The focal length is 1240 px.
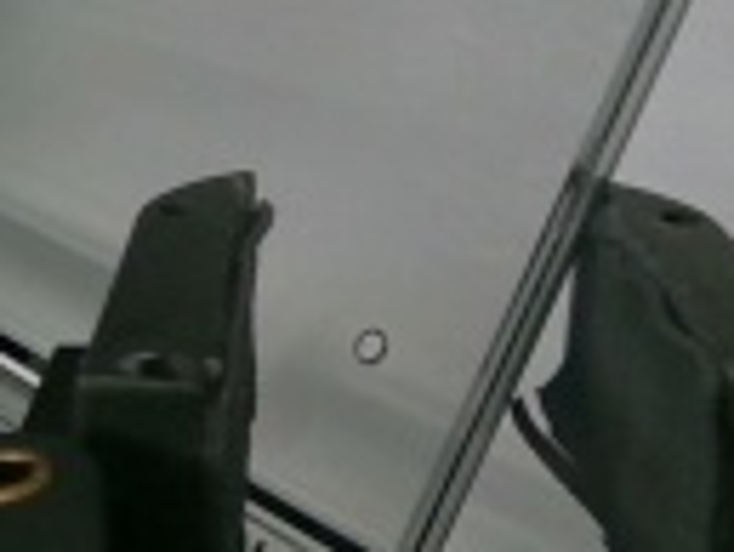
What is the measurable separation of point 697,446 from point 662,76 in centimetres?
9.9

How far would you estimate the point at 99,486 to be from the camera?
0.219ft

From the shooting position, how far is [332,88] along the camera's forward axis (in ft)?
0.61

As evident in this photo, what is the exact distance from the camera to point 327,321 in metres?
0.16

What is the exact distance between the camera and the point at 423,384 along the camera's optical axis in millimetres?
139

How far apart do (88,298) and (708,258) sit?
117 mm

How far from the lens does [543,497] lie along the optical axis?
137mm

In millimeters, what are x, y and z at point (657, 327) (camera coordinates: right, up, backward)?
(19, -3, -82)

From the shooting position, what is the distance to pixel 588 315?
3.91 inches

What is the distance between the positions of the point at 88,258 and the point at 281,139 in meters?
0.04

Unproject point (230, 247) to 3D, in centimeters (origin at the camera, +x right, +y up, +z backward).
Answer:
(-1.0, 0.2, -9.0)

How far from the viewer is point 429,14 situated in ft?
0.60

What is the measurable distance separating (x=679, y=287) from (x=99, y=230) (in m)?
0.13

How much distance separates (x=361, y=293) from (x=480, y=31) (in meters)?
0.04

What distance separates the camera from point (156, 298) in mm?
82

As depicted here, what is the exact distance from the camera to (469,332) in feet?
0.47

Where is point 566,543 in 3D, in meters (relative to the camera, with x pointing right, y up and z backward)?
(0.021, -0.029, -0.139)
